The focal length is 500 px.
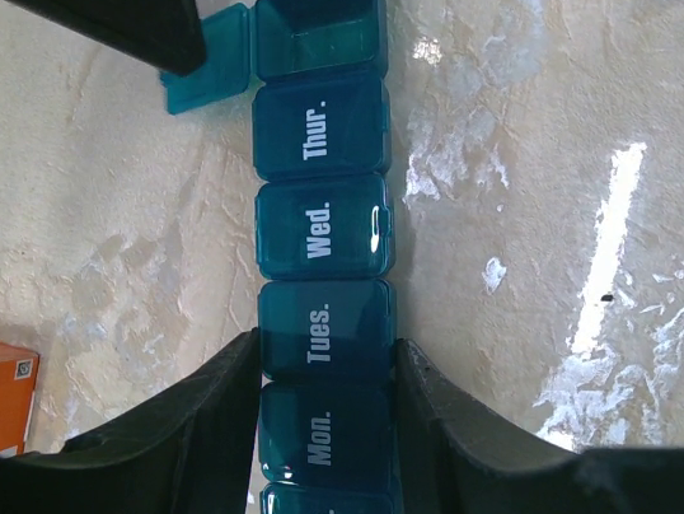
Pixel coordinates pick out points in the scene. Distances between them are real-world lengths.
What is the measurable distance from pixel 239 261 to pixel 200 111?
5.5 centimetres

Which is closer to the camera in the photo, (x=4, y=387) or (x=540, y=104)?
(x=540, y=104)

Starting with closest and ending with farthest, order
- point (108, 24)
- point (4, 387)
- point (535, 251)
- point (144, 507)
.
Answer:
point (144, 507) < point (108, 24) < point (535, 251) < point (4, 387)

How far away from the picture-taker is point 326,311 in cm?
13.5

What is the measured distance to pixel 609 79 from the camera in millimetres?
144

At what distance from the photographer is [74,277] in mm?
187

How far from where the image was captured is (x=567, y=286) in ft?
0.47

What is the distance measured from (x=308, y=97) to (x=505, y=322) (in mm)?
88

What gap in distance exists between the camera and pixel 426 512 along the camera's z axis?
0.288 ft

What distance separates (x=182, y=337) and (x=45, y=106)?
0.349ft

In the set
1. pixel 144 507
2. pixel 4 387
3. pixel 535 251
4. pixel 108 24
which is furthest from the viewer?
pixel 4 387

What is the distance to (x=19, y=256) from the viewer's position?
0.638 ft

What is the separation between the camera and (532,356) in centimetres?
14.5

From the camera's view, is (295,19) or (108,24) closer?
(108,24)

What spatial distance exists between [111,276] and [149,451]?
129 millimetres

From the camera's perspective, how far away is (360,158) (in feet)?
0.44

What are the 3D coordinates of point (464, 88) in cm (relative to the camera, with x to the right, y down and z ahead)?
(3.8, -5.2, 15.4)

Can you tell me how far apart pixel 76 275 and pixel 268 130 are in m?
0.10

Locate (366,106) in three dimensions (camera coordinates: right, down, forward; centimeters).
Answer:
(0.7, -4.1, 13.6)

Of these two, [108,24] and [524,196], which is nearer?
[108,24]

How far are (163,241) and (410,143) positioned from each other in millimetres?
93

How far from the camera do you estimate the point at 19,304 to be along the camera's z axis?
0.19 m

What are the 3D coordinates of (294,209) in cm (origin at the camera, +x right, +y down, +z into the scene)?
(-1.3, -1.3, 14.1)
